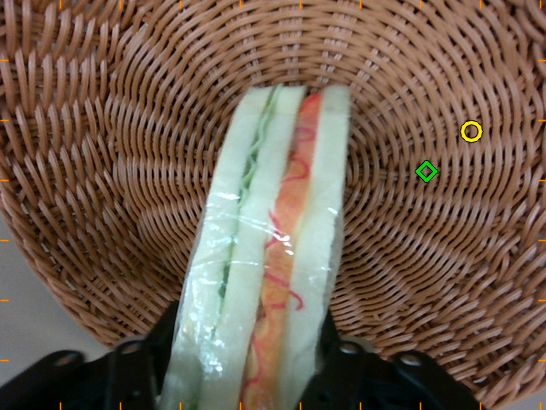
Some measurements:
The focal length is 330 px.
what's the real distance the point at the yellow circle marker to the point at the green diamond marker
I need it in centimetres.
2.6 cm
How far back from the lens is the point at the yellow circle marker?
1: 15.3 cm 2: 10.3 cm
1
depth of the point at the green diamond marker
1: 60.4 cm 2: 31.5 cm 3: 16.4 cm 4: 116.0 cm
3
